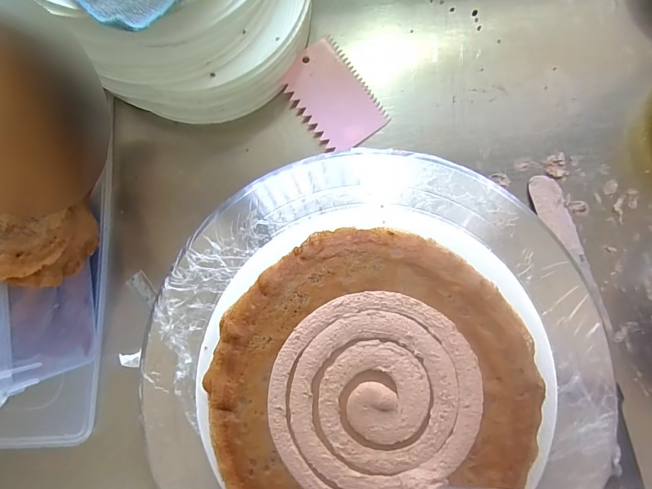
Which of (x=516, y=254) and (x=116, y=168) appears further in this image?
(x=116, y=168)

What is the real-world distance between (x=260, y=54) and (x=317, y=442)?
314mm

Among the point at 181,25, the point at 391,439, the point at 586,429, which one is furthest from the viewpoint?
the point at 181,25

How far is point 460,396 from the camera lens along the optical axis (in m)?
0.209

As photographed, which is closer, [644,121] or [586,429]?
[586,429]

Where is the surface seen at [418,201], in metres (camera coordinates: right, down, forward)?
(0.060, -0.028, 0.259)

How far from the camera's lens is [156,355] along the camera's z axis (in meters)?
0.254

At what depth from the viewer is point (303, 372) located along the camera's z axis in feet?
0.699

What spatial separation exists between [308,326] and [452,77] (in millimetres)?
319

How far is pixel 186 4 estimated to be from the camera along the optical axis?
0.297 m

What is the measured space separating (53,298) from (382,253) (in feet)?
1.038

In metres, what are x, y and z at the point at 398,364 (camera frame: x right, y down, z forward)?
(0.039, 0.064, 0.210)

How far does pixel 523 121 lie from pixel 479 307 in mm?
265

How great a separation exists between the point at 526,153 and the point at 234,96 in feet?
0.958

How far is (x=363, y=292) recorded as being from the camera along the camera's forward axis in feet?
0.717

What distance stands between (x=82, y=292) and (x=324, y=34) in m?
0.349

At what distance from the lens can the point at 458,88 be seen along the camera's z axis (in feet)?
1.325

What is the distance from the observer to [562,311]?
0.246 m

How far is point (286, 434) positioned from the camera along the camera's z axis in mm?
211

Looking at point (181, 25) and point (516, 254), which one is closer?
point (516, 254)

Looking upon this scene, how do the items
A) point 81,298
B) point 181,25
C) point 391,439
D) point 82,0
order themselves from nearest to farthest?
point 391,439 < point 82,0 < point 181,25 < point 81,298

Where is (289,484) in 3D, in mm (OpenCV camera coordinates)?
(-19, 127, 210)

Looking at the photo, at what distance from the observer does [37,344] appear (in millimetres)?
352
